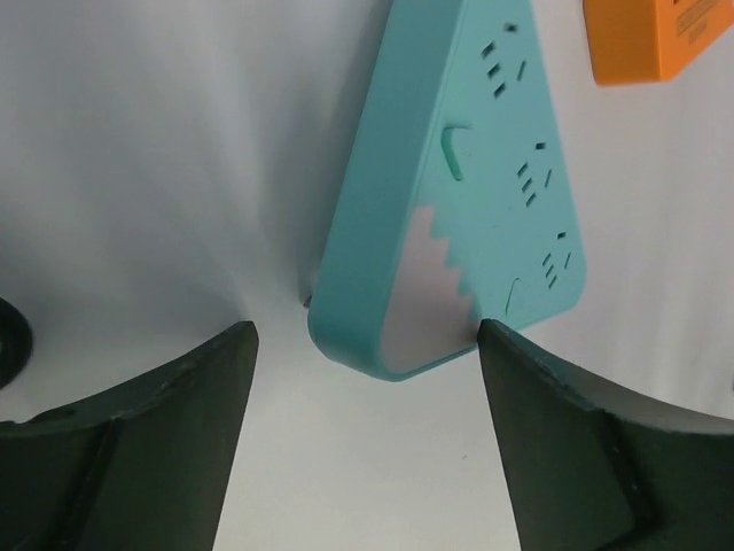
I'm wondering how far the point at (x=59, y=363) is from the point at (x=127, y=277). Answer in cm. Just the number. Answer: 3.0
Is the point at (x=483, y=172) more in the foreground than the point at (x=711, y=286)? Answer: yes
closest to cam between the point at (x=127, y=277) and the point at (x=26, y=56)? Answer: point at (x=26, y=56)
Could you estimate how much farther the point at (x=438, y=263) is from the camera than the point at (x=535, y=424)? Answer in cm. Just the number. Answer: 2.9
Work out how far the point at (x=59, y=363) is from the camera's viewpoint. Answer in cm. Just the number. Answer: 12.3
